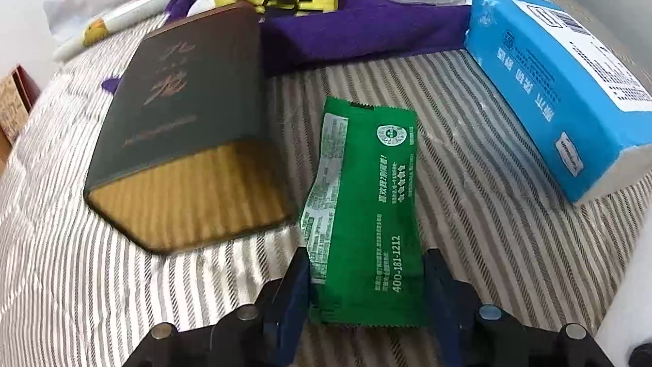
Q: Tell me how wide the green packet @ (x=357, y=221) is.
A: 5.1cm
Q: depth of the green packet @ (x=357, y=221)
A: 12.9cm
